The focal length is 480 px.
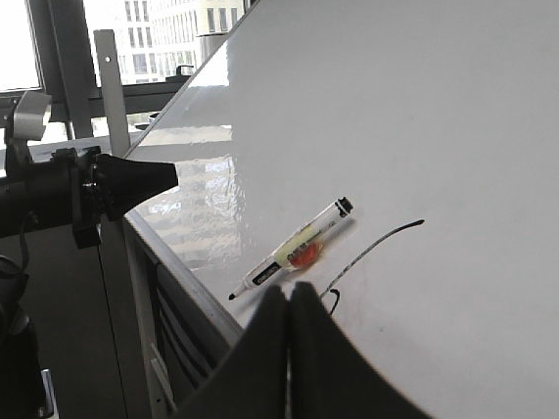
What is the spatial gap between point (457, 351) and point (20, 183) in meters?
0.369

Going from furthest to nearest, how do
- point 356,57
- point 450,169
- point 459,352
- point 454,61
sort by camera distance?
point 356,57, point 454,61, point 450,169, point 459,352

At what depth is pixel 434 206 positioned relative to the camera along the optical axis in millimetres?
369

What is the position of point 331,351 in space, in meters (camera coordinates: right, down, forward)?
(0.009, 0.024, 0.081)

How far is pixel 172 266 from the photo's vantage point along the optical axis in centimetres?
59.4

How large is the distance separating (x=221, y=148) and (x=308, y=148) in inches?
8.36

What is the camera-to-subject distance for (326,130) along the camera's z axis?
21.41 inches

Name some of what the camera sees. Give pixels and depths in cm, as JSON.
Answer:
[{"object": "marker", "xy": [295, 250], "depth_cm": 42.0}, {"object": "metal post", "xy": [114, 114], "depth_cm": 97.2}]

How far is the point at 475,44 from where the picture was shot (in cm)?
44.9

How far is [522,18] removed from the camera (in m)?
0.427

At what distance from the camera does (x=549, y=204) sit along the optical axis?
0.307m

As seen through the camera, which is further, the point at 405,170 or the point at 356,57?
the point at 356,57

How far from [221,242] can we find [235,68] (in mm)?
454

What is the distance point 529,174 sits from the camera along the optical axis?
331 millimetres

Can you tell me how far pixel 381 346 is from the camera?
32.6 cm

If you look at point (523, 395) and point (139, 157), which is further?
point (139, 157)

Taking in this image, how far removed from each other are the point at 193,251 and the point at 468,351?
380 millimetres

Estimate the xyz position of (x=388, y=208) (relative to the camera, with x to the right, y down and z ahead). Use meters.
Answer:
(0.092, -0.001, 0.402)
